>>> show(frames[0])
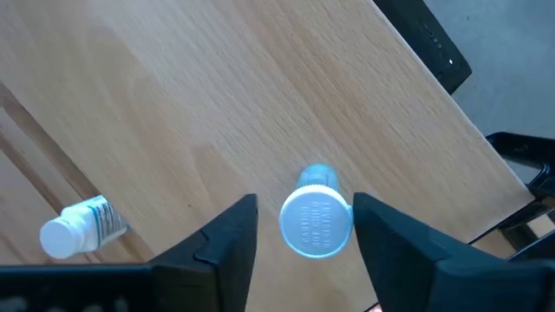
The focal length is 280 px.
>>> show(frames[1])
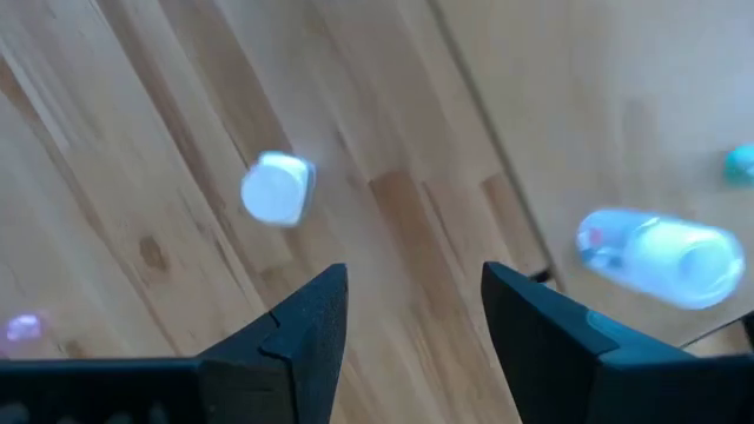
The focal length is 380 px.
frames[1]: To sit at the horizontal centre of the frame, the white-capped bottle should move left.
